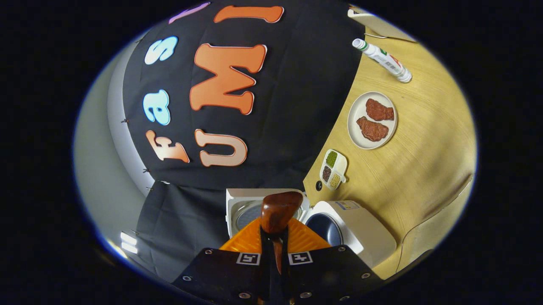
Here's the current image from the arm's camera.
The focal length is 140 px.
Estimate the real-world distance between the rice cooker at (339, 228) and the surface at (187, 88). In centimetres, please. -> 79.7 cm
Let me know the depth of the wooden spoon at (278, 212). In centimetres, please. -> 9.1 cm
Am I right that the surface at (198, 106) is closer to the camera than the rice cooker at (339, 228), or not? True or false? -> false
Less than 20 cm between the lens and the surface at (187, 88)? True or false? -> false
